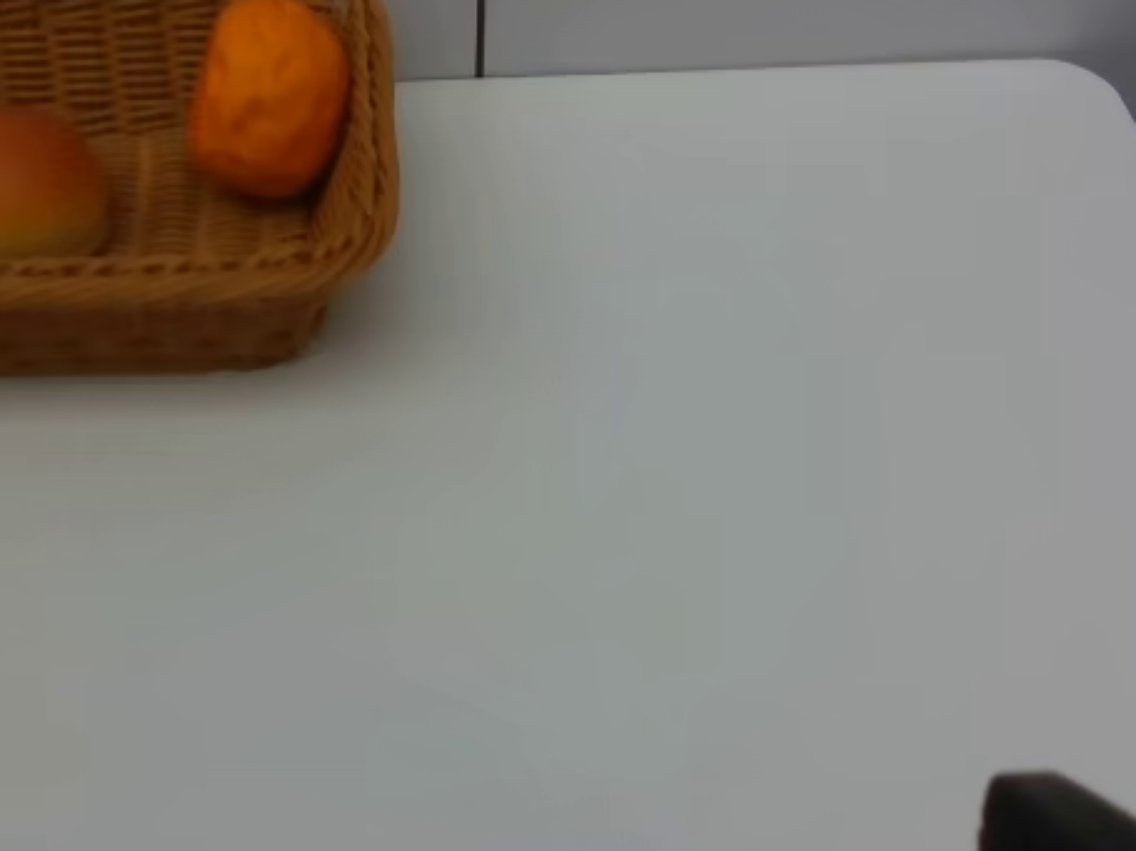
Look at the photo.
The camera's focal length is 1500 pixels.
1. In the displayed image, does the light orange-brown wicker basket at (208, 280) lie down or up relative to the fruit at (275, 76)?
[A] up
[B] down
B
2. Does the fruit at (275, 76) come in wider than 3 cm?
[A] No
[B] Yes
B
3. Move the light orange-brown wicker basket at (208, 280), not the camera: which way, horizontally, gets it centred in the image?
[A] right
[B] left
A
